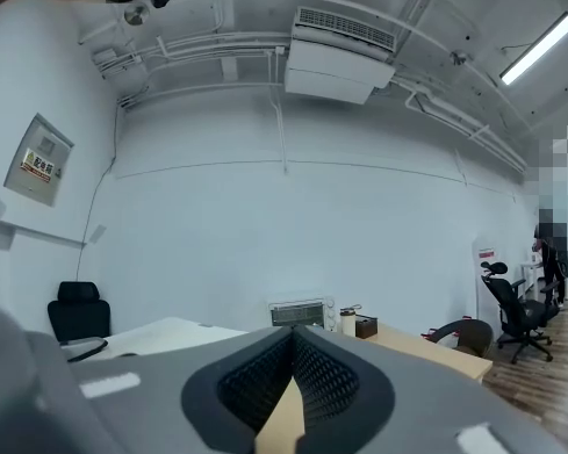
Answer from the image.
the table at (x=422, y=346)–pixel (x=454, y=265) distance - 1.6 m.
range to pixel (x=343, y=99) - 1.6 m.
